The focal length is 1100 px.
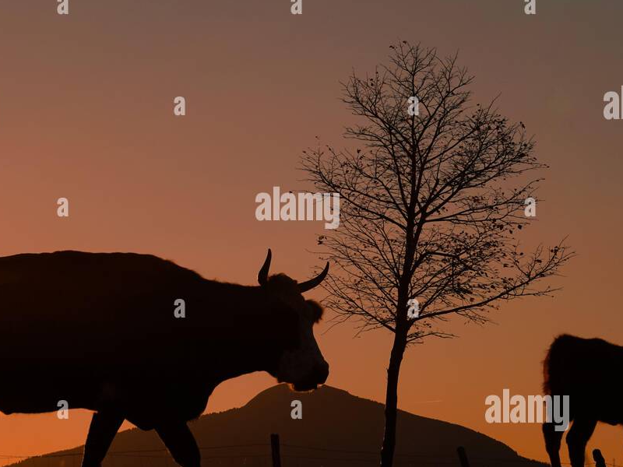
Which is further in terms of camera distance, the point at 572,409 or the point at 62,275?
the point at 572,409

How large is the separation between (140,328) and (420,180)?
37.1 feet

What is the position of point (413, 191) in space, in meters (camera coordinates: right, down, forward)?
(2.34, -0.98, 25.48)

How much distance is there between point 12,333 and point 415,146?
12.7 meters

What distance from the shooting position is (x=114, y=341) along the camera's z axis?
610 inches

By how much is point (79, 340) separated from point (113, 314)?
0.61m

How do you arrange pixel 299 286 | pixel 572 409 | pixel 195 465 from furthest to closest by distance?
pixel 572 409 → pixel 299 286 → pixel 195 465

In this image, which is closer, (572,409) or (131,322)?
(131,322)

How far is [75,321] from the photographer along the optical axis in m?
15.5

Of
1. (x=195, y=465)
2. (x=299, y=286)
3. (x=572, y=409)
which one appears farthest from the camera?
(x=572, y=409)

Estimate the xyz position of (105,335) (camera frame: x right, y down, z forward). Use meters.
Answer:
(-2.90, 1.44, 15.49)

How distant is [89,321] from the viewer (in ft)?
50.9

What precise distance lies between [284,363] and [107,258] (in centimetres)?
317

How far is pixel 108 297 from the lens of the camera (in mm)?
15768

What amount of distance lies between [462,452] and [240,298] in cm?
1277

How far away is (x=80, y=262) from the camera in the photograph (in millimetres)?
16049

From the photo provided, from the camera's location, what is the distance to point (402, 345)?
24.9 metres

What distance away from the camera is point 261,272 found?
56.6 ft

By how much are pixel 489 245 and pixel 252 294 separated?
9338 mm

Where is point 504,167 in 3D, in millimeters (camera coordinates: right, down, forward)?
(4422, -1509, 25387)

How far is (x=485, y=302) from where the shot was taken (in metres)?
24.9

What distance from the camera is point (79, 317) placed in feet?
51.0
